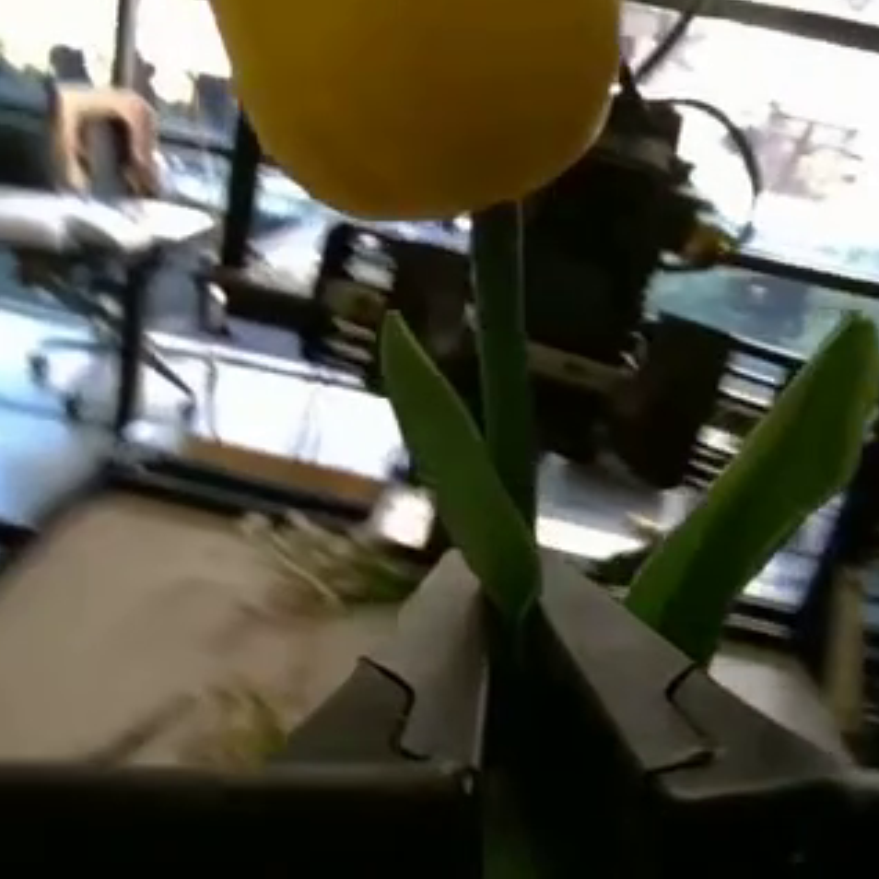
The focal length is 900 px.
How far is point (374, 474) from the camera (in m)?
1.043
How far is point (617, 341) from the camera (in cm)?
31.7
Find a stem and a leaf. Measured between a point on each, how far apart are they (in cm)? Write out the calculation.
Stem: at (504, 385), depth ≈ 10.6 cm
Leaf: at (794, 462), depth ≈ 11.2 cm
Difference across the image ≈ 3.8 cm
Depth difference = 11.2 - 10.6 = 0.6 cm
Distance = √(difference across the image² + depth difference²) = √(3.8² + 0.6²) = 3.8 cm
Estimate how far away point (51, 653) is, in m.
0.670
